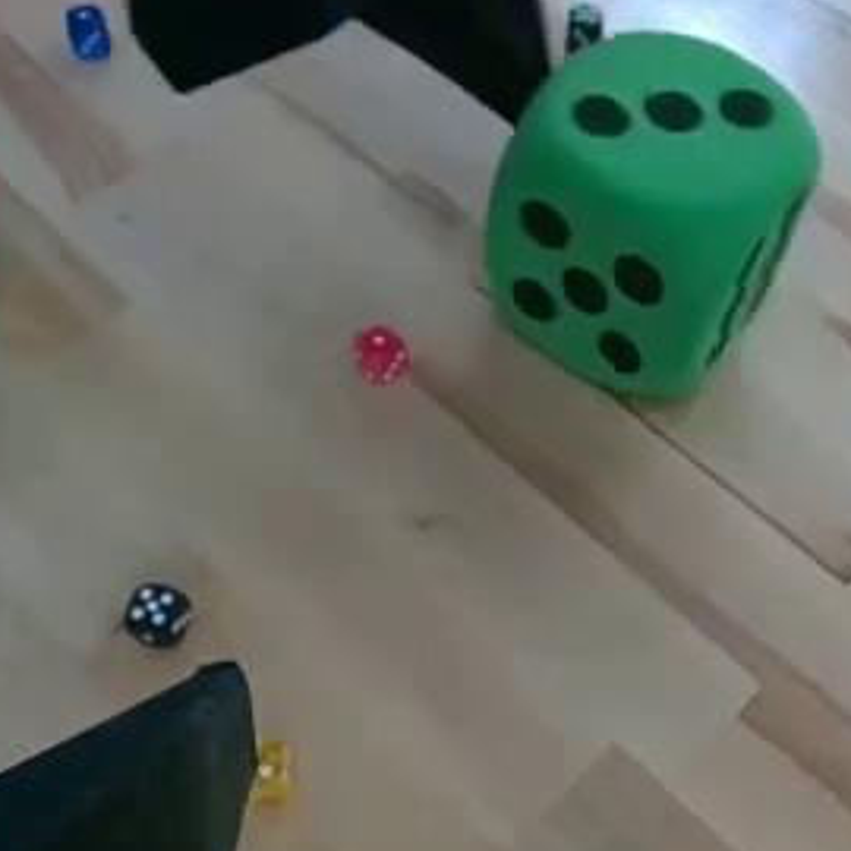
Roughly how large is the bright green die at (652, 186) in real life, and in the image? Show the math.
Real size: about 10.3 cm
Opposite edges: (564, 364), (722, 48)
Apparent size = sqrt((722 - 564)^2 + (364 - 48)^2) = 353 px
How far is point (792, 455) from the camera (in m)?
0.341
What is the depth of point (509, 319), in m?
0.355
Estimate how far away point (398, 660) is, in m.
0.296
